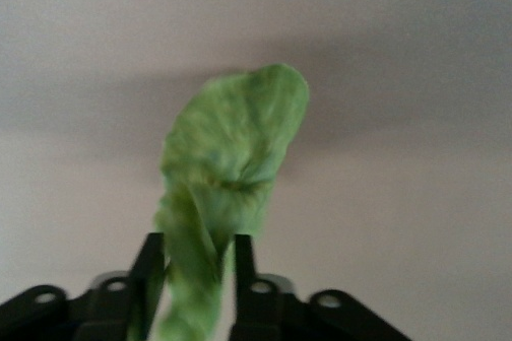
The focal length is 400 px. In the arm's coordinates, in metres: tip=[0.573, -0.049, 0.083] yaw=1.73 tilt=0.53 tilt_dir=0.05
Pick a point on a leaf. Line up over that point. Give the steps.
Leaf: pixel (222, 177)
Going straight down, the gripper lands at: (198, 268)
Gap right in the picture ~ 0.008 m
Gap up in the picture ~ 0.027 m
Picture right, in the arm's axes = (cos(yaw), sin(yaw)) = (cos(1.73), sin(1.73)) = (-0.159, 0.987)
Picture up, in the arm's axes = (-sin(yaw), cos(yaw)) = (-0.987, -0.159)
Move = gap right * picture right + gap up * picture up = 0.008 * (-0.159, 0.987) + 0.027 * (-0.987, -0.159) = (-0.028, 0.004) m
Goal = tip + move = (0.573, -0.049) + (-0.028, 0.004) = (0.545, -0.045) m
Distance to move = sqrt((-0.028)**2 + 0.004**2) = 0.028 m
Lined up before moving (within 0.02 m)? 0.028 >= 0.02, so no
